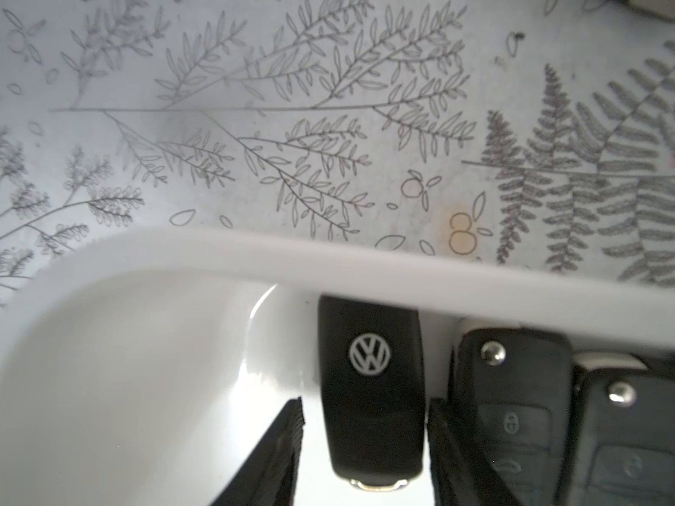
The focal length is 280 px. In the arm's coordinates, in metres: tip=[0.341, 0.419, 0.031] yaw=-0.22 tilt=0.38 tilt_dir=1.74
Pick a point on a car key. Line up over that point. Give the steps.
Car key: at (371, 384)
Spot straight below the gripper: (366, 415)
Gap right in the image: about 0.003 m
Gap up in the image: about 0.013 m
Image right, in the arm's axes = (cos(yaw), sin(yaw)) = (cos(-0.22), sin(-0.22)) = (0.976, -0.218)
Image up, in the arm's axes = (-sin(yaw), cos(yaw)) = (0.218, 0.976)
Move = gap right * image right + gap up * image up = 0.003 * (0.976, -0.218) + 0.013 * (0.218, 0.976) = (0.006, 0.012) m
Goal = tip + move = (0.341, 0.419) + (0.006, 0.012) = (0.347, 0.431) m
Distance to move = sqrt(0.006^2 + 0.012^2) = 0.013 m
Lined up to begin with (within 0.02 m)? 0.013 < 0.02, so yes
